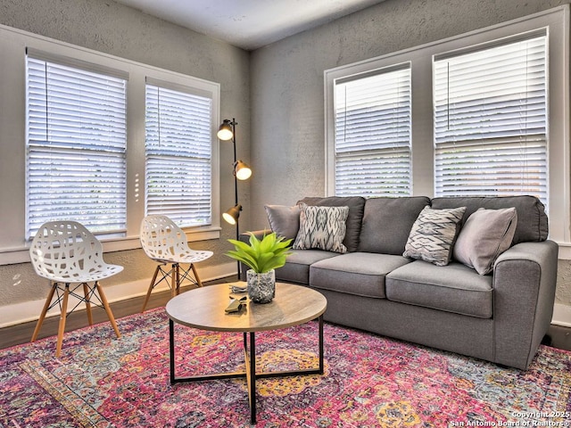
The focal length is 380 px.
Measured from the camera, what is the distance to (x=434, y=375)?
2037 millimetres

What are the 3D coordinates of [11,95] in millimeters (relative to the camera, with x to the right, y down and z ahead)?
(-2137, -921, 2926)

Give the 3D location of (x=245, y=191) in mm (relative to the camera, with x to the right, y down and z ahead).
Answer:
(-519, -297, 4906)

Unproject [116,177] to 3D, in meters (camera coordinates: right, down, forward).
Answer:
(-1.62, -0.35, 3.59)

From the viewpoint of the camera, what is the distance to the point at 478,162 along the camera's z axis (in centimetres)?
315

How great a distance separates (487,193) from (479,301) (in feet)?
4.32

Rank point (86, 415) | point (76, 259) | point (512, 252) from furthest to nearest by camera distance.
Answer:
point (76, 259), point (512, 252), point (86, 415)

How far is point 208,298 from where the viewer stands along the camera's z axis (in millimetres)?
2107

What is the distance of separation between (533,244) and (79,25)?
3991 millimetres

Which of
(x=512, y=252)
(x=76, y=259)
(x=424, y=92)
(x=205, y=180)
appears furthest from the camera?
(x=205, y=180)

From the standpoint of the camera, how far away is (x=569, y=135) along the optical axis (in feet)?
9.02

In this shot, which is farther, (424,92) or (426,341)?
(424,92)

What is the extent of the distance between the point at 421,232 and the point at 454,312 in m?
0.72

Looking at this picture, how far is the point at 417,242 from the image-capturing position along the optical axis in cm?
278

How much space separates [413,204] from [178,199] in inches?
96.4

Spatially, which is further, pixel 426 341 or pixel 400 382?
pixel 426 341

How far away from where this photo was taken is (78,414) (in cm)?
171

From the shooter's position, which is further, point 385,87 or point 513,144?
point 385,87

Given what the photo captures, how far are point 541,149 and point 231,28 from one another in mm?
3295

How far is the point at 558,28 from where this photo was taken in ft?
9.04

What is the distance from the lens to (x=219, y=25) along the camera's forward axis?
413 cm

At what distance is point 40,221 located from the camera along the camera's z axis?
309 centimetres

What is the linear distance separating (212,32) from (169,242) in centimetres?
246
